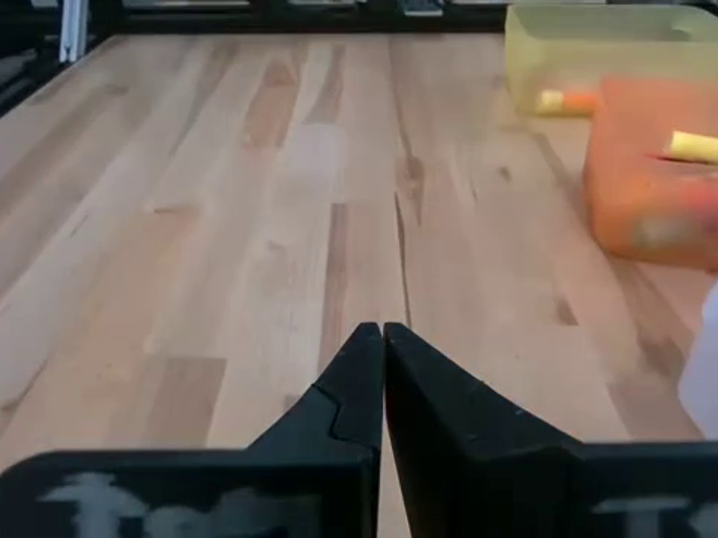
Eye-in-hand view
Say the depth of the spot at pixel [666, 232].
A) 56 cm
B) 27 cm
B) 27 cm
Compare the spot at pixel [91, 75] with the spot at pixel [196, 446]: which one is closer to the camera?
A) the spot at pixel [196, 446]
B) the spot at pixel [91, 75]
A) the spot at pixel [196, 446]
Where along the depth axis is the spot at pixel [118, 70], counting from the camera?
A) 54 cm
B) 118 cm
A) 54 cm
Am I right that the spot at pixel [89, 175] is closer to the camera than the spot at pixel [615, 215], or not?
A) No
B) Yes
A) No
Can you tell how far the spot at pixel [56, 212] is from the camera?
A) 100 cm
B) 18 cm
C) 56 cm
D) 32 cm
D) 32 cm
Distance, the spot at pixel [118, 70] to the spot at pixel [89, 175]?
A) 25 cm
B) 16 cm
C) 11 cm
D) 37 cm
A) 25 cm
